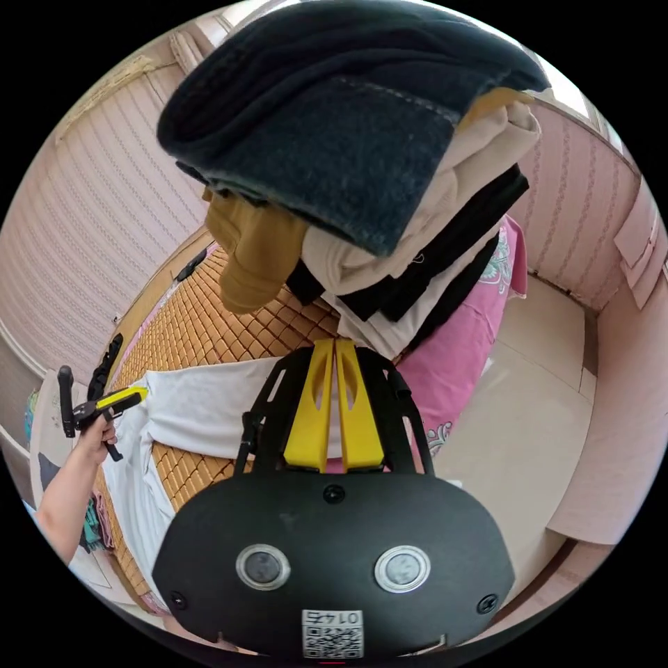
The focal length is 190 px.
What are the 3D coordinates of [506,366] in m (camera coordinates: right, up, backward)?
(0.631, -0.096, -0.550)

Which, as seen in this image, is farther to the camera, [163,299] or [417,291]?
[163,299]

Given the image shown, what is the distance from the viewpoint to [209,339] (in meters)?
0.324

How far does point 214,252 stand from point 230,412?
0.638 metres

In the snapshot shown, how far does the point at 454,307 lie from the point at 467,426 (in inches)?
21.51

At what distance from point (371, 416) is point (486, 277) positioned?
251mm

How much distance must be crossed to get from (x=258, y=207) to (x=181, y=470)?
0.348 m

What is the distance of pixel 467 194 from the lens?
77mm

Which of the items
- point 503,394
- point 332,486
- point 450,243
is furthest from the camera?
point 503,394

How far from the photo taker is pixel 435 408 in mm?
170

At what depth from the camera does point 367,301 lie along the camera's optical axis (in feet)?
0.459

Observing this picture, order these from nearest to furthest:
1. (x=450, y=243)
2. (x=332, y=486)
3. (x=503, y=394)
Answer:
(x=332, y=486) < (x=450, y=243) < (x=503, y=394)

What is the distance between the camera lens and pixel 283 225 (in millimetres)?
65

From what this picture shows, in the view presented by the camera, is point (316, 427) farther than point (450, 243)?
No

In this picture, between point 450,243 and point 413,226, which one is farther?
point 450,243

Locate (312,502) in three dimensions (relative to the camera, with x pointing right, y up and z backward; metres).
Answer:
(-0.006, -0.043, -0.041)

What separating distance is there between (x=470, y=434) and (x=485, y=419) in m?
0.072

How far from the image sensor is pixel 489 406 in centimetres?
51.5

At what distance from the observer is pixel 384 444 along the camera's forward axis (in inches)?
2.43

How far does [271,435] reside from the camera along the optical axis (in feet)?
0.211

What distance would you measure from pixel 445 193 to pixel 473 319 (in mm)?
169

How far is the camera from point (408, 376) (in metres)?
0.181

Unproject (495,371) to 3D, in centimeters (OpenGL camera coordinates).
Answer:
(57.7, -11.4, -55.7)
